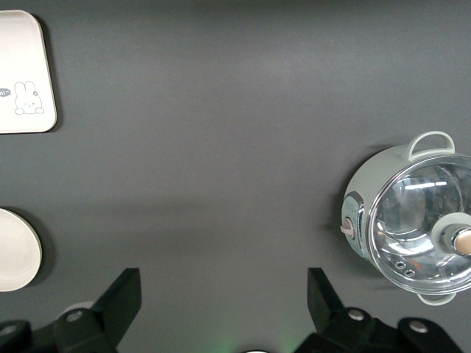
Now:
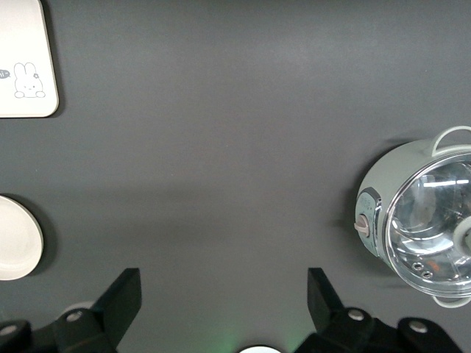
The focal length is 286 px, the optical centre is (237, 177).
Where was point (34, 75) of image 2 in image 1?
[34, 92]
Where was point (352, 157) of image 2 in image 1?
[338, 163]
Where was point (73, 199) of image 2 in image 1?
[71, 210]
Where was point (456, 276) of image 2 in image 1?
[438, 274]
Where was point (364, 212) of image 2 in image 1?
[349, 215]
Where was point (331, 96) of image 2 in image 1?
[315, 106]
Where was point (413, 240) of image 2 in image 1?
[398, 241]
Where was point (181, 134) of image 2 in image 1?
[174, 146]
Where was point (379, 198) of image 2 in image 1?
[362, 201]
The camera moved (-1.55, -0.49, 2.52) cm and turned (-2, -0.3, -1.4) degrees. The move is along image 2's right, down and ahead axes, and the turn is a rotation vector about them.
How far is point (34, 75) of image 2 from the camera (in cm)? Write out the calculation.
Match in image 1: (34, 92)
Lens distortion: small
Corrected for the turn = (34, 92) rotated by (2, 0.3, 1.4) degrees = (36, 76)
Shift in x = 36 - 34 = 2 px, too small to triangulate
Depth by eye ≈ 53.2 cm
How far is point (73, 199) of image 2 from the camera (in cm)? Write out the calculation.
Match in image 1: (71, 210)
Lens distortion: small
Corrected for the turn = (71, 210) rotated by (2, 0.3, 1.4) degrees = (73, 196)
Shift in y = 196 - 199 = -3 px, too small to triangulate
Depth by eye ≈ 59.4 cm
